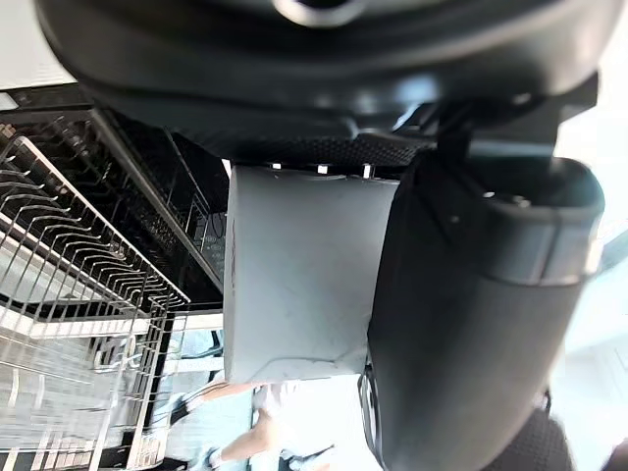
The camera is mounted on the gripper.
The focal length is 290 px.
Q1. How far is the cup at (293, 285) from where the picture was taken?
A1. 82 mm.

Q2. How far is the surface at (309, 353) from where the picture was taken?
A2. 84 mm.

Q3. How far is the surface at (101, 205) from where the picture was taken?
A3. 385 mm.

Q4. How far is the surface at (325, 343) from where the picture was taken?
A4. 84 mm.

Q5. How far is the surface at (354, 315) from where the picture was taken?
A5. 84 mm.

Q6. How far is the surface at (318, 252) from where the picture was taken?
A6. 83 mm.

